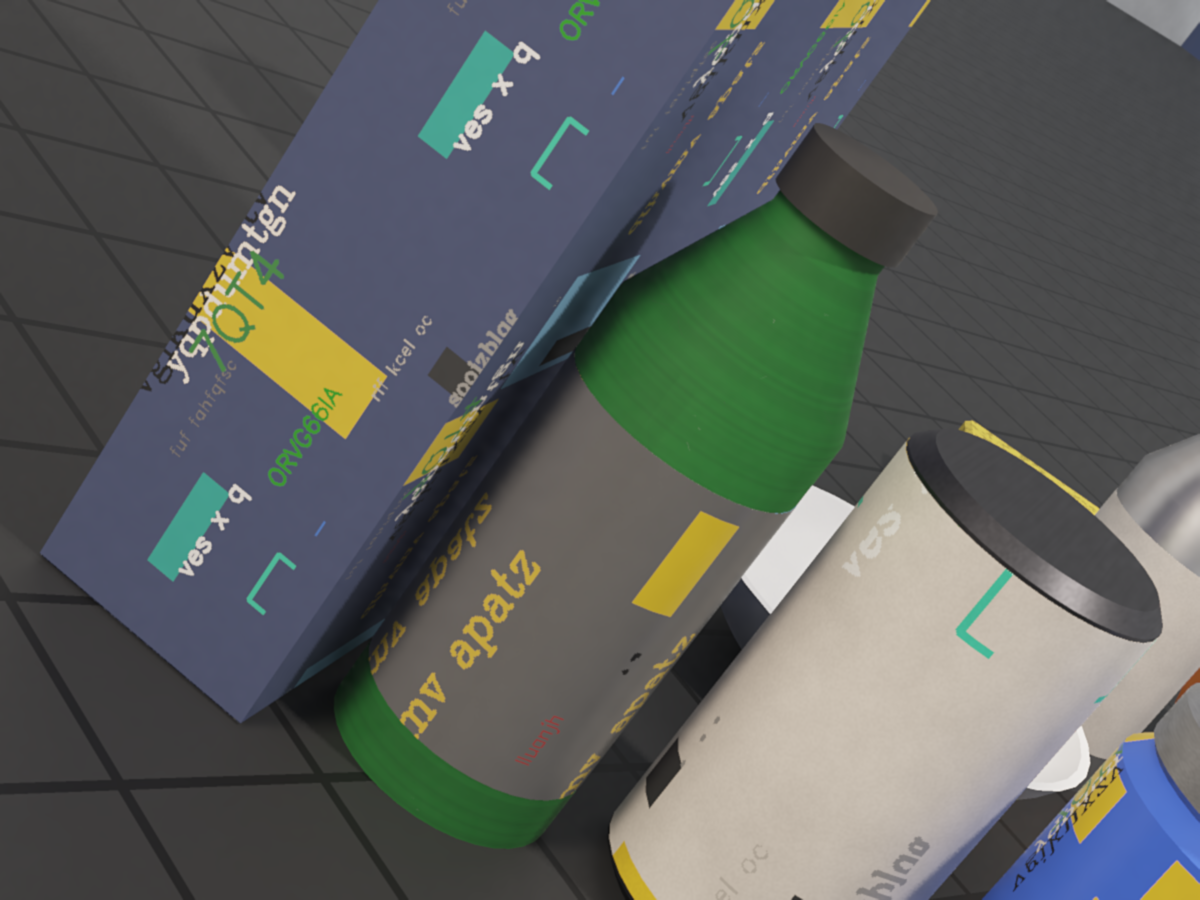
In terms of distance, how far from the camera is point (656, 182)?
41.2 centimetres

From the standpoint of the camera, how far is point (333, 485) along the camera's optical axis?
40.9 centimetres

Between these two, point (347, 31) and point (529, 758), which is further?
point (347, 31)

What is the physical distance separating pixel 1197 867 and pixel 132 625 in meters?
0.221

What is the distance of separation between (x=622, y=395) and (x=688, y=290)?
0.024 meters

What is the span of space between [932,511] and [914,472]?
11 millimetres

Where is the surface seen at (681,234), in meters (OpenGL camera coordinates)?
(0.019, 0.049, -0.473)

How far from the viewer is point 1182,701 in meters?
0.437

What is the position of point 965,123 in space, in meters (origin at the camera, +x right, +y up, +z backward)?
(0.318, 0.284, -1.805)

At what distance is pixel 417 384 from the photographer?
399mm

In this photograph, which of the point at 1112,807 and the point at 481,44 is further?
the point at 1112,807

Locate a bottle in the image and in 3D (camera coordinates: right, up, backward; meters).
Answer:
(629, 503), at (0.006, -0.011, -0.408)

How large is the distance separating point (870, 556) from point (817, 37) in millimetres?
115

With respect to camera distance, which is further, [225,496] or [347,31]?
[347,31]

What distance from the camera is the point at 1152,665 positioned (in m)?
0.647

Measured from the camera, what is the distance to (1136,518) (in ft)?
2.113

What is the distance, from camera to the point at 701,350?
0.400 meters

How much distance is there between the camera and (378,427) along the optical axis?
0.403m
